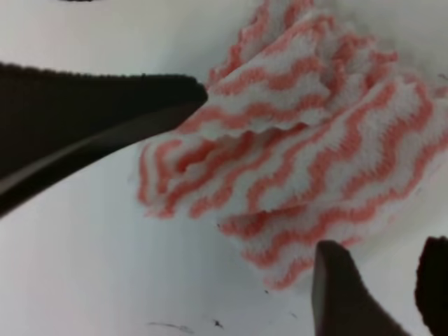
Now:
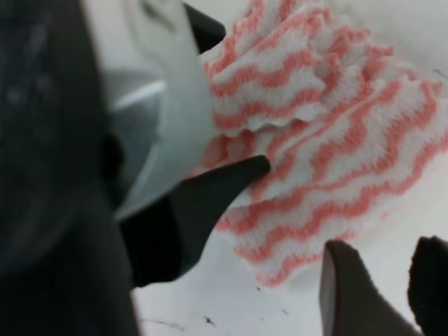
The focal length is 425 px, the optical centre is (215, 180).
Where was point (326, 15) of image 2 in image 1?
[330, 22]
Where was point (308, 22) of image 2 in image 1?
[314, 28]
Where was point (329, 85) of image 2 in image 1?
[333, 92]
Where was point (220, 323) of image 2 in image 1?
[228, 325]
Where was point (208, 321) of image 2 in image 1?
[216, 324]
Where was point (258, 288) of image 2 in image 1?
[266, 291]
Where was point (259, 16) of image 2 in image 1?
[264, 23]
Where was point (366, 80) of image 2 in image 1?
[369, 87]
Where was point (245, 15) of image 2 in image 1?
[250, 23]
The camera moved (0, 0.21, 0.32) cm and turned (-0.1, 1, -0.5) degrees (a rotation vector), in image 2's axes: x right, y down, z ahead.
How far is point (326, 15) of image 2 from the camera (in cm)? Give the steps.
Same point in image 1: (330, 22)
Lens distortion: small
Without the rotation = (330, 22) rotated by (0.1, -1, 0.5) degrees = (324, 23)
Shift in y = 23 - 15 = 8 px, too small to triangulate
Depth ≈ 18.3 cm
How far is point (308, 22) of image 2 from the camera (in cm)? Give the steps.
Same point in image 1: (314, 28)
Lens distortion: small
Without the rotation = (314, 28) rotated by (0.1, -1, 0.5) degrees = (308, 29)
Shift in y = 29 - 22 = 7 px, too small to triangulate
Depth ≈ 17.8 cm
